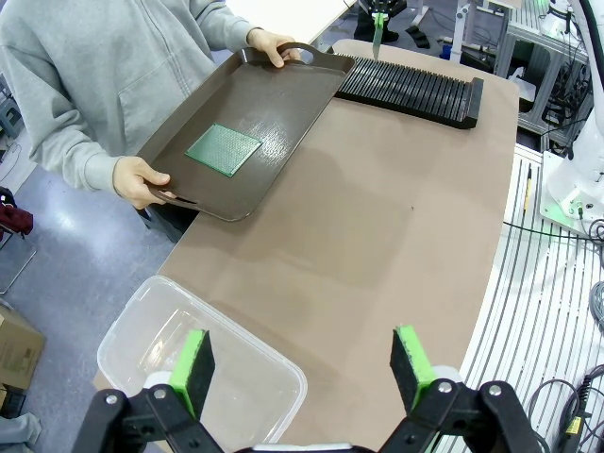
> Estimate the distance between the camera and pixel 221,306. Measure in millimeters.
599 mm
> Could you check if pixel 399,88 is closer to the camera than 490 mm? True or false?
False
> What depth would a depth sensor at the camera report for pixel 215,335? Measure in millimeters.
571 mm
> If I'm looking through this camera, how far away is pixel 84,360? Measure in millimeters.
1445 mm
> Quick one: depth of pixel 563,32? Measure in millimeters.
1082 mm
> please estimate depth for pixel 561,350
Measure in millimeters.
572 mm
> In this picture, how far from the camera is pixel 462,55? Measure in millimeters.
2086 mm
> Between pixel 215,335 and pixel 563,32, how far is it? Measure in millimeters.
1901 mm
